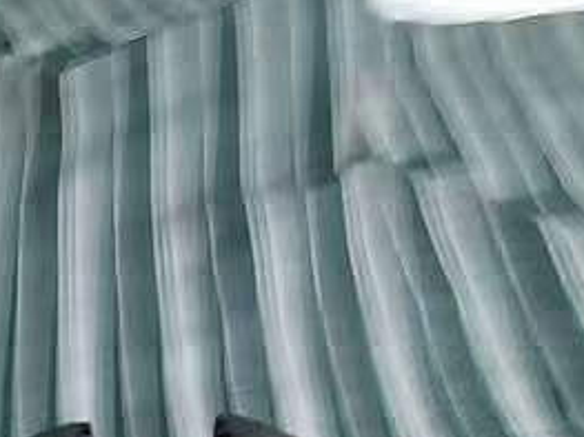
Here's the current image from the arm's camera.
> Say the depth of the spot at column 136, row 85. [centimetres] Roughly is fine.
28 centimetres
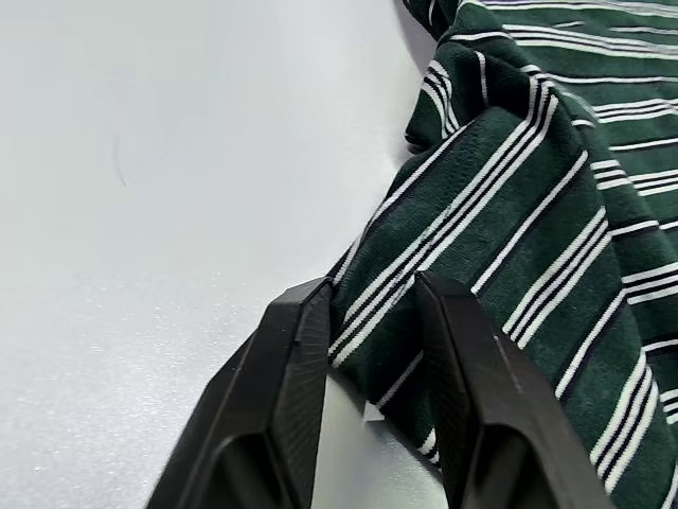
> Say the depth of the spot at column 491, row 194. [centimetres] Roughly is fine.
11 centimetres
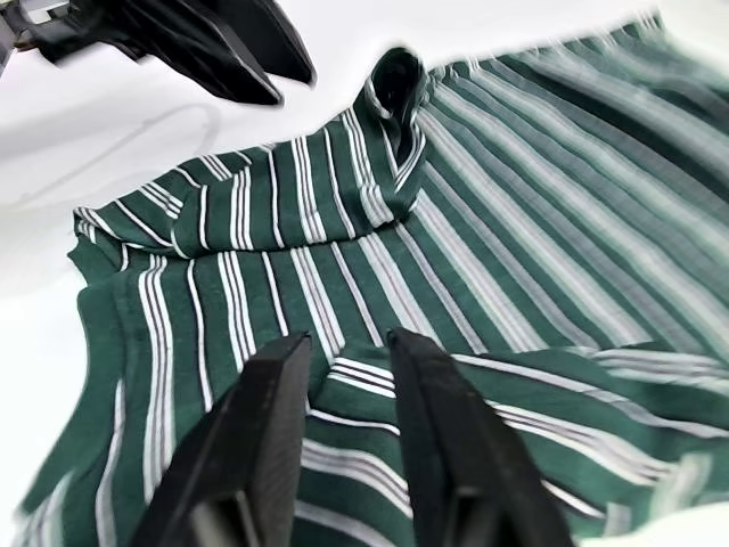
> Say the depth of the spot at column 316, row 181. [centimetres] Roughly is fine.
22 centimetres
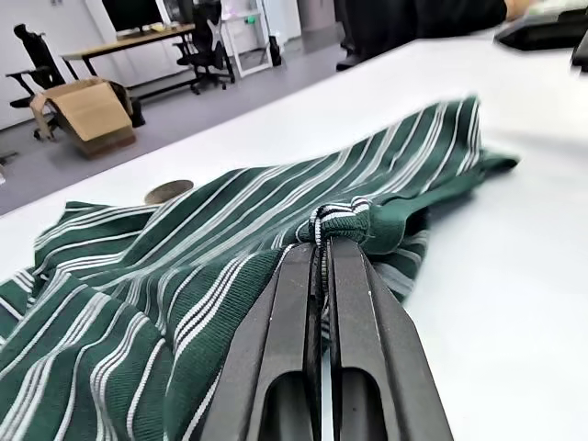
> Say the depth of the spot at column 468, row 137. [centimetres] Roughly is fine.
22 centimetres
